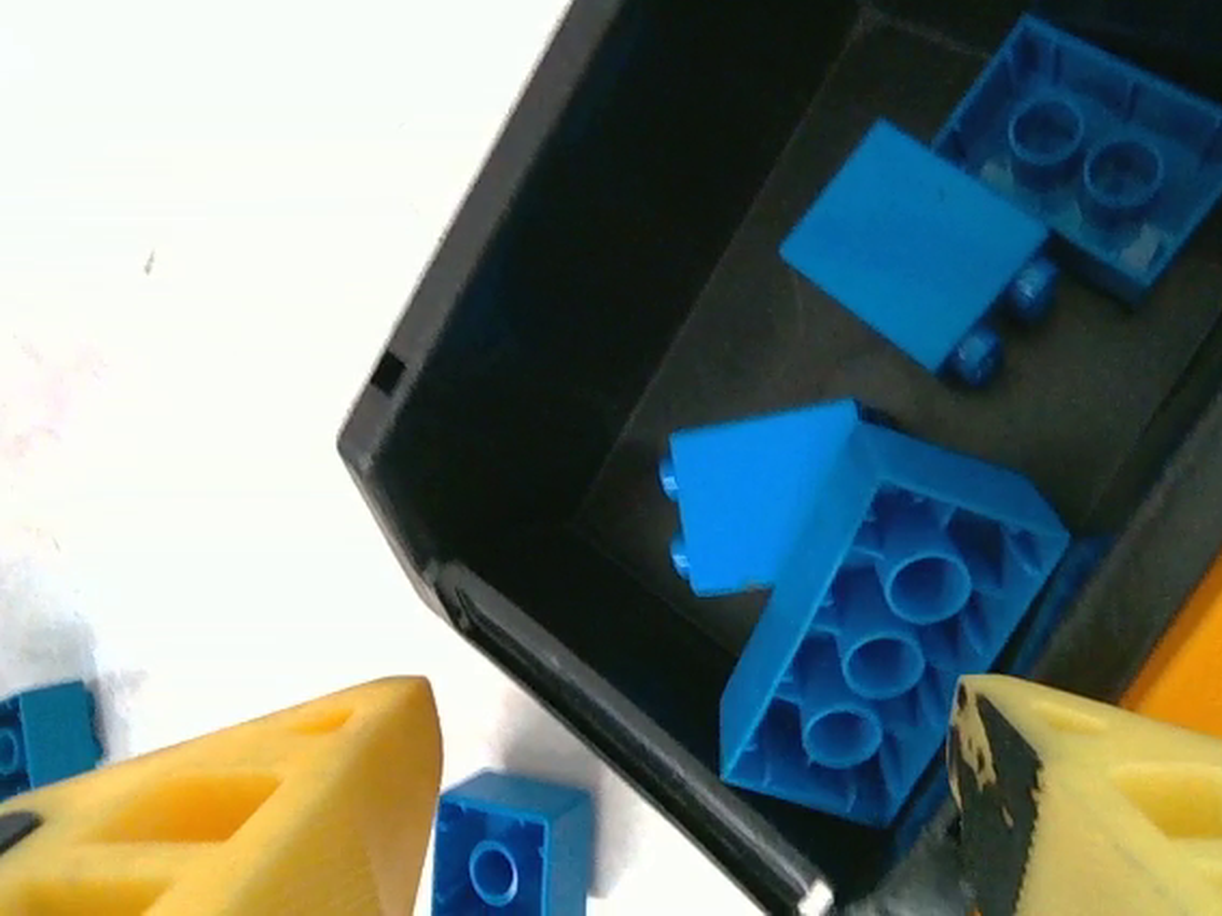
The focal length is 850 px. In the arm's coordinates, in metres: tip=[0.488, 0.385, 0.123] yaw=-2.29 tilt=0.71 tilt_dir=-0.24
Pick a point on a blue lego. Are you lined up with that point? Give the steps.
Blue lego: pixel (511, 869)
Where the gripper would land if lowered straight down: (808, 656)
Offset right in the image ≈ -0.082 m
Offset up in the image ≈ -0.056 m
Image right, in the arm's axes = (cos(yaw), sin(yaw)) = (cos(-2.29), sin(-2.29)) = (-0.659, -0.752)
Image up, in the arm's axes = (-sin(yaw), cos(yaw)) = (0.752, -0.659)
Move = offset right × image right + offset up × image up = -0.082 × (-0.659, -0.752) + (-0.056) × (0.752, -0.659) = (0.012, 0.099) m
New position = tip + move = (0.488, 0.385) + (0.012, 0.099) = (0.500, 0.484) m
Length of the move = √(0.012² + 0.099²) = 0.100 m
Lined up (within 0.02 m)? 0.100 ≥ 0.02, so no
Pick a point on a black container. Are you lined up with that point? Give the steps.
Black container: pixel (518, 332)
Where the gripper would land if lowered straight down: (808, 656)
Offset right in the image ≈ -0.050 m
Offset up in the image ≈ 0.057 m
Image right, in the arm's axes = (cos(yaw), sin(yaw)) = (cos(-2.29), sin(-2.29)) = (-0.659, -0.752)
Image up, in the arm's axes = (-sin(yaw), cos(yaw)) = (0.752, -0.659)
Move = offset right × image right + offset up × image up = -0.050 × (-0.659, -0.752) + 0.057 × (0.752, -0.659) = (0.076, 0.000) m
New position = tip + move = (0.488, 0.385) + (0.076, 0.000) = (0.564, 0.385) m
Length of the move = √(0.076² + 0.000²) = 0.076 m
Lined up (within 0.02 m)? 0.076 ≥ 0.02, so no
